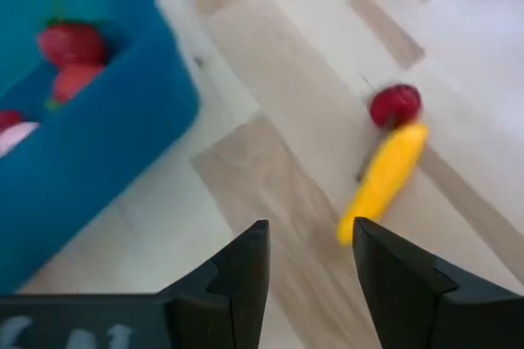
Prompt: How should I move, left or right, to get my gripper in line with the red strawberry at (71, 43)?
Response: The lateral correction needed for the red strawberry at (71, 43) is to the left.

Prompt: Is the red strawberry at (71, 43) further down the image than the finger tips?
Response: No.

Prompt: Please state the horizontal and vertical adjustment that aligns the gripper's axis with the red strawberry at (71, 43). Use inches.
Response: To center the red strawberry at (71, 43) on the tool axis, the gripper moves 4.7in left and 2.6in up.

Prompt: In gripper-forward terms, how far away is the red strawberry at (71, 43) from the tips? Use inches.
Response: Along the gripper's pointing direction, the red strawberry at (71, 43) lies ahead of the fingertips by 3.1in.

